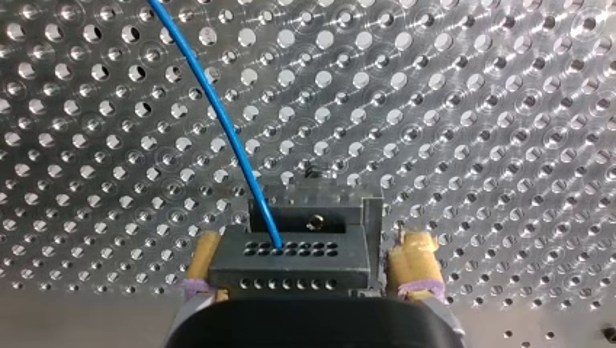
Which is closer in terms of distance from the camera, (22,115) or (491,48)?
(491,48)

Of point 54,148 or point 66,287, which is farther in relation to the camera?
point 66,287

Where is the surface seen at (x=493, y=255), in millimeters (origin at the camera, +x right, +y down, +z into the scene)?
(118, 45, 283)

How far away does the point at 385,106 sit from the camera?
0.239 meters

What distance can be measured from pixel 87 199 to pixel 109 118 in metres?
0.059

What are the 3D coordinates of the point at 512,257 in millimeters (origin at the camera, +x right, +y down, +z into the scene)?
(130, 46, 283)

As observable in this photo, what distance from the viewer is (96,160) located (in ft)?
0.854

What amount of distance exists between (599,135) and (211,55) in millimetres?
216

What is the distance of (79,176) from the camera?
26.5 cm

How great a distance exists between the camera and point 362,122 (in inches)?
9.62

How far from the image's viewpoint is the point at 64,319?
1.055 ft

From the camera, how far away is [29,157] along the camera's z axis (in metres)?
0.260

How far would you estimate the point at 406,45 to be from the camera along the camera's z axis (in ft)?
0.736

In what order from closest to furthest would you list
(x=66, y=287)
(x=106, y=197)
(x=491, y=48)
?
(x=491, y=48), (x=106, y=197), (x=66, y=287)

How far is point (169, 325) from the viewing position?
1.063 feet

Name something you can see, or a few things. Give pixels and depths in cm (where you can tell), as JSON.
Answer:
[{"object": "small metal holder bracket", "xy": [305, 213]}, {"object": "thin blue cable", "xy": [224, 123]}, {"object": "perforated metal table", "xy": [509, 109], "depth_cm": 23.8}]

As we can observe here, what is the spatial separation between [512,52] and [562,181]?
86 millimetres

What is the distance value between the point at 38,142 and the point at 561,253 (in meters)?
0.327
